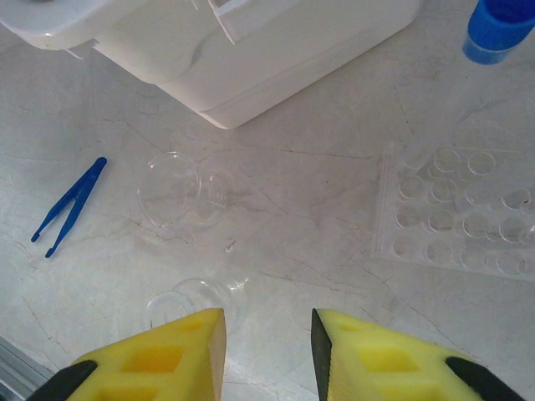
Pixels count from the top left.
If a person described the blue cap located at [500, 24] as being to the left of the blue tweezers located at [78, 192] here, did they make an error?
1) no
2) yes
2
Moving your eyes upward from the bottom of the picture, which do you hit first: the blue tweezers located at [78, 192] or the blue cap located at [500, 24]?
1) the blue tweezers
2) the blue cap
1
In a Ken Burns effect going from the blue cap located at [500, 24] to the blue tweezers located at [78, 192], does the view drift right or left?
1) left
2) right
1
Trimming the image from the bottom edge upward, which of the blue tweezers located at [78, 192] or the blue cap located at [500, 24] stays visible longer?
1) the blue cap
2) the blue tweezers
1
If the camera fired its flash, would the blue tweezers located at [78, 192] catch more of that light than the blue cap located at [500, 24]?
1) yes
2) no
2
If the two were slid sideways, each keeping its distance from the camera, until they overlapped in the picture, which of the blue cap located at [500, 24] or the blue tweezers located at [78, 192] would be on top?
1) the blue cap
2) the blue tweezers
1
